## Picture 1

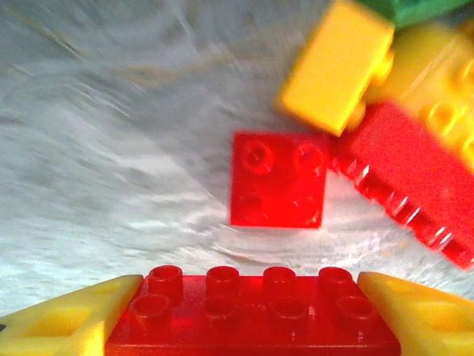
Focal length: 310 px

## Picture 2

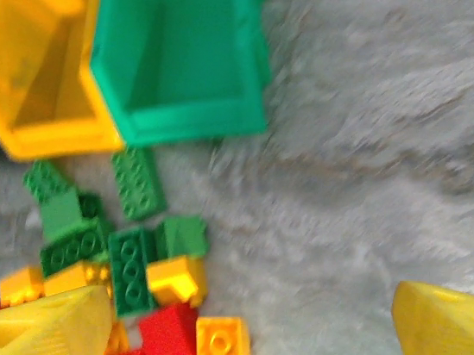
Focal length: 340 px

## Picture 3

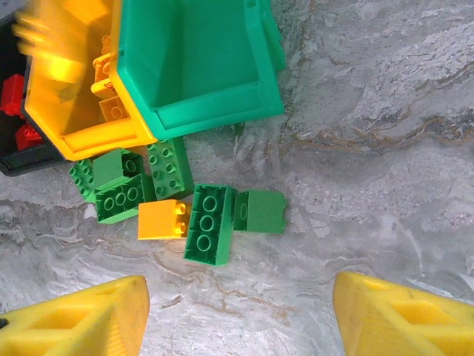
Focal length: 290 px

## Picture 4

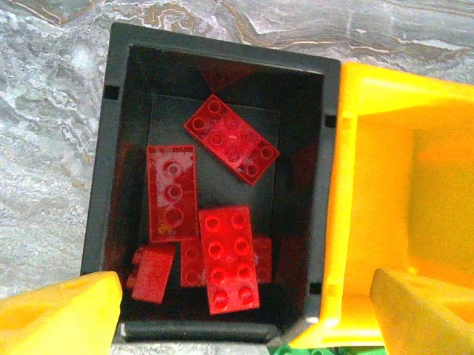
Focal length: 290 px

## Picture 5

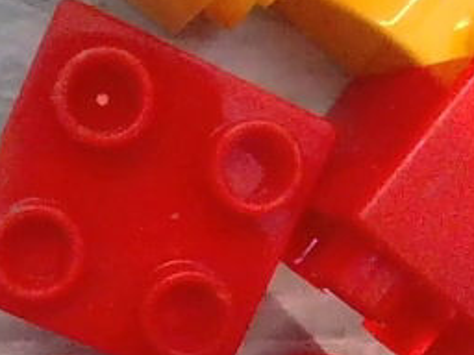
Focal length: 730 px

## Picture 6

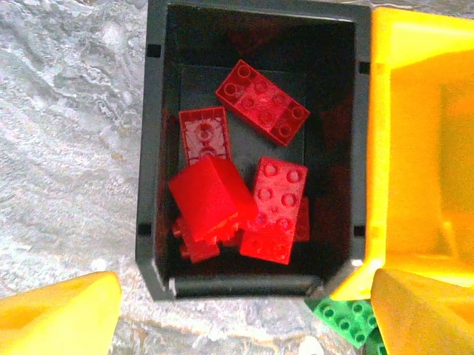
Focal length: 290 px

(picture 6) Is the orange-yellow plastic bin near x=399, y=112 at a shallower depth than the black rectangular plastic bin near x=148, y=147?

Nope.

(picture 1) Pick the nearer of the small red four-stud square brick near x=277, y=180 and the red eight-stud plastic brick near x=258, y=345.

The red eight-stud plastic brick.

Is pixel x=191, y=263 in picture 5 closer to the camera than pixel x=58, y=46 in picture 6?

Yep.

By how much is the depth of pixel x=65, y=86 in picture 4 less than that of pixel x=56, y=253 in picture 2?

8.1 cm.

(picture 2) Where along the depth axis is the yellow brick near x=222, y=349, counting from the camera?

Around 22.8 cm.

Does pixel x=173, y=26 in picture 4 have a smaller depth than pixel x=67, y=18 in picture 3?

Yep.

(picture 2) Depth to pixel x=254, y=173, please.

Around 27.3 cm.

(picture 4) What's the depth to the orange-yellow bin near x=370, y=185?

Around 23.9 cm.

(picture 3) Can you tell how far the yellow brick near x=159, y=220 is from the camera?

Around 24.6 cm.

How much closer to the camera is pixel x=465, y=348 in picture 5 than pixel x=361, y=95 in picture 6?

8.3 cm.

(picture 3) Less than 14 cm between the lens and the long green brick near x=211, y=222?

Nope.

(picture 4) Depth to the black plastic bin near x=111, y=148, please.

Around 13.8 cm.

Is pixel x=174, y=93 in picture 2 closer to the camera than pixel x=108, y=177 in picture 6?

Nope.

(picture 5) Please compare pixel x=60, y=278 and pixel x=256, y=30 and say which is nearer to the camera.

Pixel x=60, y=278.

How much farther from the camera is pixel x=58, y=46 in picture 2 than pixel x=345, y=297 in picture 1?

29.4 cm.

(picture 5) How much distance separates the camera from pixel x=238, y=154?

Around 7.5 cm.

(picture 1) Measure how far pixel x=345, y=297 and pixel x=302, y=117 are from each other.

Around 4.9 cm.

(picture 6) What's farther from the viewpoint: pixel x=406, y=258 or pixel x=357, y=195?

Pixel x=406, y=258.

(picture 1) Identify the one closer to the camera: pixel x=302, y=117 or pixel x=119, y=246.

Pixel x=302, y=117.

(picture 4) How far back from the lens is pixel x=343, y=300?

Around 22.4 cm.

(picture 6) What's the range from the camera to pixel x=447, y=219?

Around 23.7 cm.

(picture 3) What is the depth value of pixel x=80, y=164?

Around 31.9 cm.

